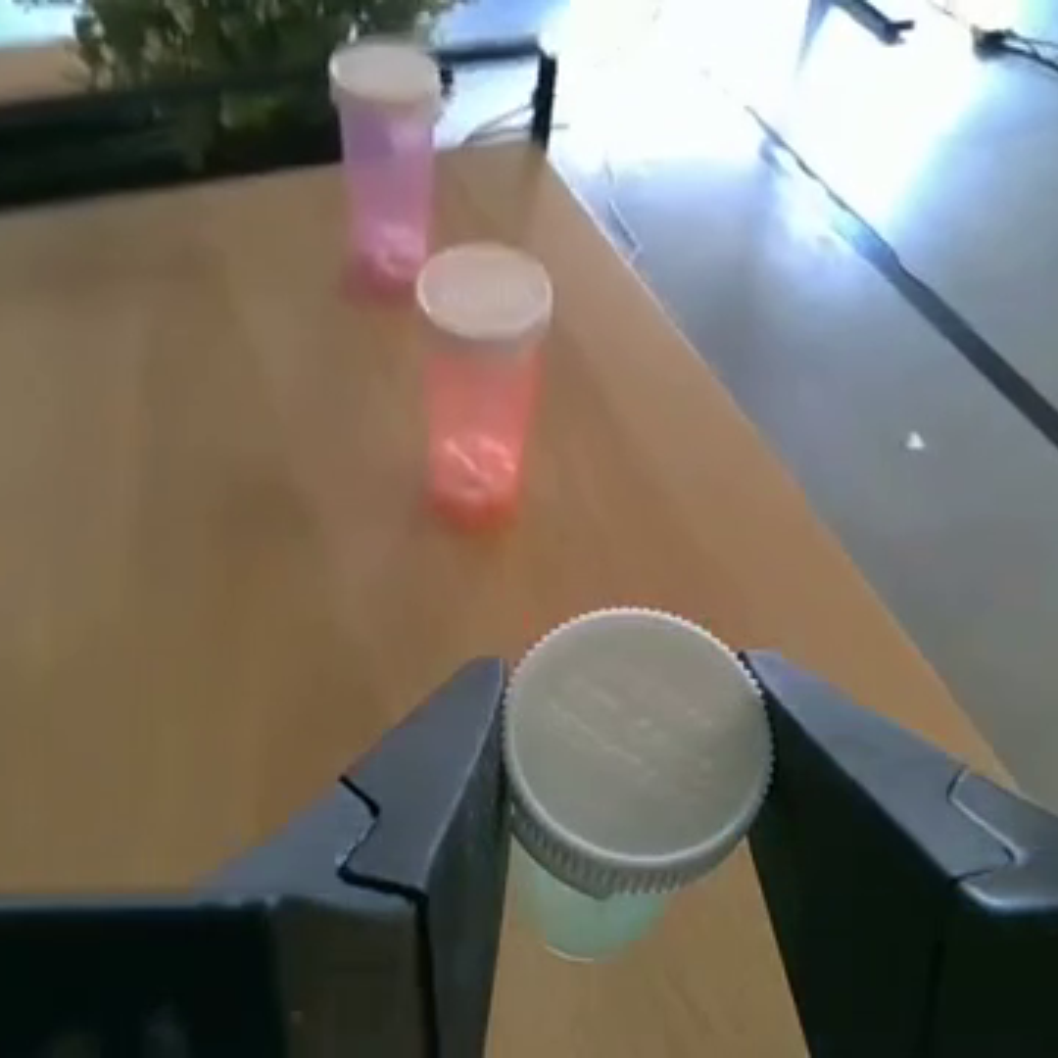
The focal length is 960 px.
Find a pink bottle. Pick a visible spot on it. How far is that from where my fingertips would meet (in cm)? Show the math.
Where the fingertips would meet: at (635, 694), depth: about 10.9 cm
Pink bottle: at (383, 72), depth: about 22.9 cm
Forward = object depth - fingertip depth = 22.9 - 10.9 = 12.0 cm
Right of the fingertips: about -4.9 cm
Down from the fingertips: about -13.0 cm
Distance = sqrt(forward^2 + right^2 + down^2) = sqrt(12.0^2 + (-4.9)^2 + (-13.0)^2) = 18.4 cm
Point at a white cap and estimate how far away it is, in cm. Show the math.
Pixel: (636, 733)
Opposite edges: (626, 608), (650, 892)
Size in the image = sqrt((650 - 626)^2 + (892 - 608)^2) = 285 px
Actual size: about 2.7 cm
Distance from the camera = focal length * actual size / size in the image = 960 * 2.7 / 285 = 9.1 cm
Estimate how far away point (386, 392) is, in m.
0.252
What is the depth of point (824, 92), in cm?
239.4
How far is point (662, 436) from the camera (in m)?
0.255
